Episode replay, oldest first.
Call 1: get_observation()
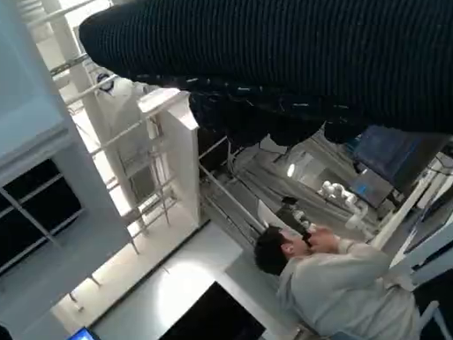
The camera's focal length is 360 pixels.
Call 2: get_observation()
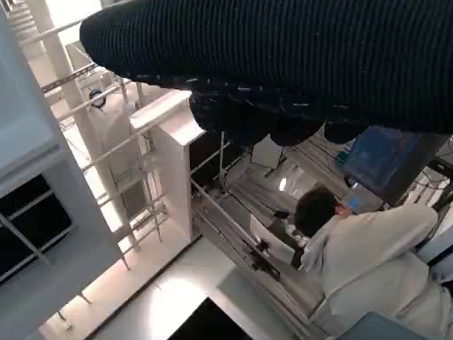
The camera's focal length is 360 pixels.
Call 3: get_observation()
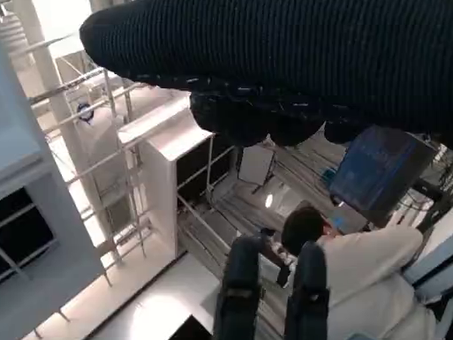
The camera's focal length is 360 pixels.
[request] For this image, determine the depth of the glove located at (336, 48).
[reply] Roughly 0.06 m
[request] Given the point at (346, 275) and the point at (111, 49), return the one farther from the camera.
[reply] The point at (346, 275)
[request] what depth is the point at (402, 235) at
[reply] Roughly 0.96 m
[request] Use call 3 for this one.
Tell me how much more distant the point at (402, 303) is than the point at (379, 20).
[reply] Roughly 0.87 m
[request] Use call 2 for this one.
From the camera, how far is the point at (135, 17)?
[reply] Roughly 0.08 m
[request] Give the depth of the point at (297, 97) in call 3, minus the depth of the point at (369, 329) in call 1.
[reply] -1.15 m
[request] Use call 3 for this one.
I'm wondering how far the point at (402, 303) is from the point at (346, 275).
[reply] Roughly 0.19 m
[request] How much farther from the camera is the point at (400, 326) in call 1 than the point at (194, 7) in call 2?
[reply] 1.14 m
